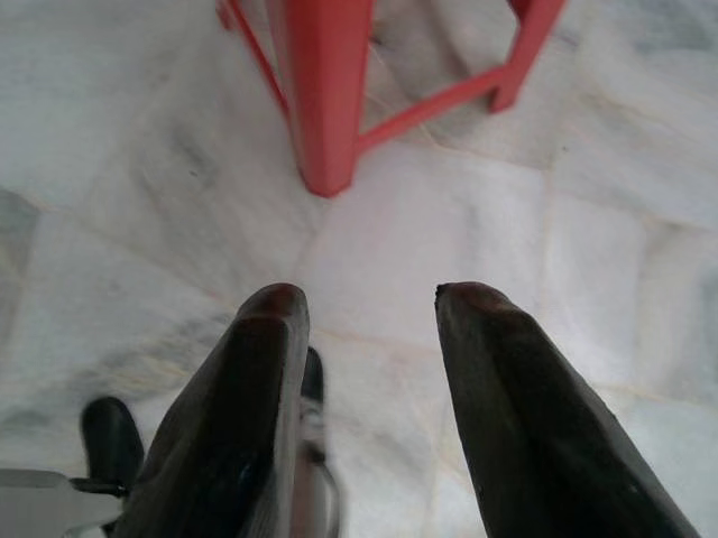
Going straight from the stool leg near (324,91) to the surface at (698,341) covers 632 millimetres.
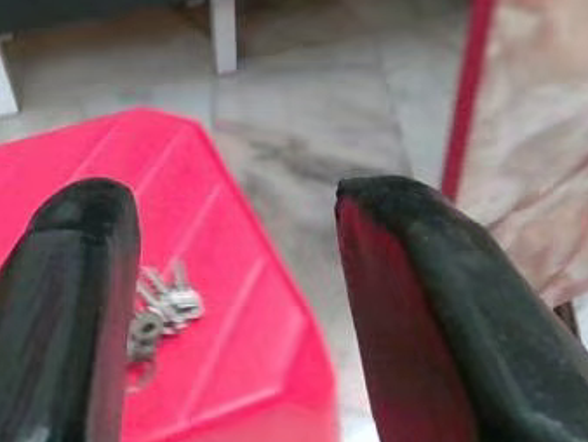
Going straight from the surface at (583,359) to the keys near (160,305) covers 349 millimetres.
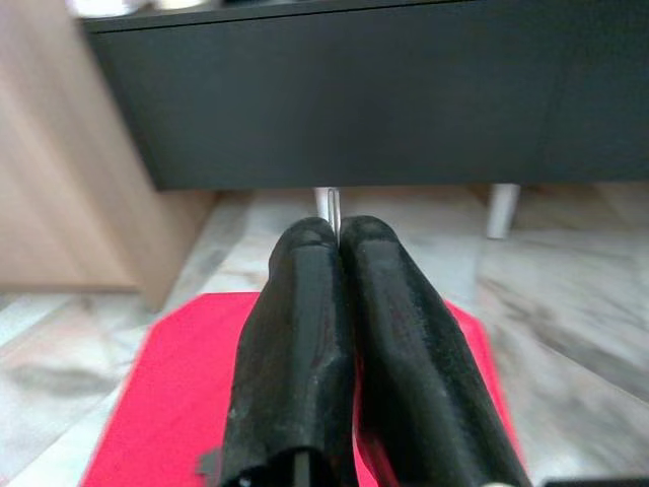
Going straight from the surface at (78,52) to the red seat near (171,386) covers 650 millimetres.
